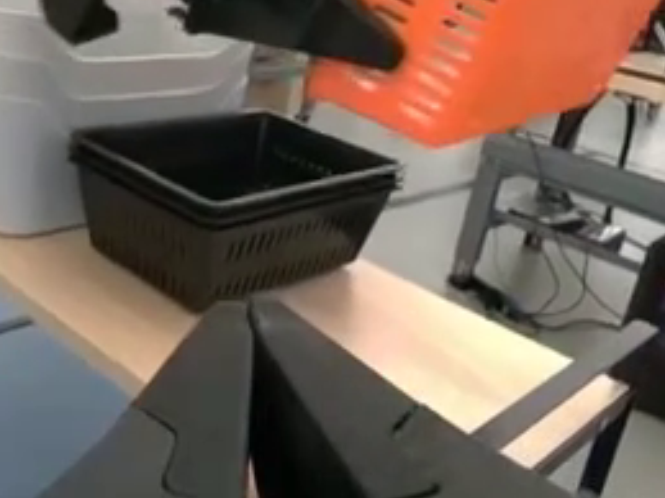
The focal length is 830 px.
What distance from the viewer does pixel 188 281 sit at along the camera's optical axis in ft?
1.280

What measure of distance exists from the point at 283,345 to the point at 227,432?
21mm

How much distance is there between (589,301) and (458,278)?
464 millimetres

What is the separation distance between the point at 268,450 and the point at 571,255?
11.569 feet

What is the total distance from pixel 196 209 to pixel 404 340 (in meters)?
0.128

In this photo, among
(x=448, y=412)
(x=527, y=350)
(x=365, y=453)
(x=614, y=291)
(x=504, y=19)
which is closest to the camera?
(x=365, y=453)

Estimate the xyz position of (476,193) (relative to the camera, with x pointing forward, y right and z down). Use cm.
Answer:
(303.8, 47.7, -19.8)

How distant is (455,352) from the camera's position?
429 millimetres

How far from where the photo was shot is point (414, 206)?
11.787 feet

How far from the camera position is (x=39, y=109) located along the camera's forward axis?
15.76 inches

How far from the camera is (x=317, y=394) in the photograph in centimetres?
7.9

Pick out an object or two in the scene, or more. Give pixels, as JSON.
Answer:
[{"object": "black basket", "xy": [234, 198]}]

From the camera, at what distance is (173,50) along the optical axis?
52.1cm

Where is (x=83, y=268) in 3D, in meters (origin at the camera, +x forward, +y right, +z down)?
(0.418, -0.130, 0.010)

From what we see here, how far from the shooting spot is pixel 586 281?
3.297m

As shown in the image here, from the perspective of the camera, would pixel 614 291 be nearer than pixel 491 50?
No

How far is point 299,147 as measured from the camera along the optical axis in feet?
1.665

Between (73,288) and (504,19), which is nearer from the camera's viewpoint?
(504,19)
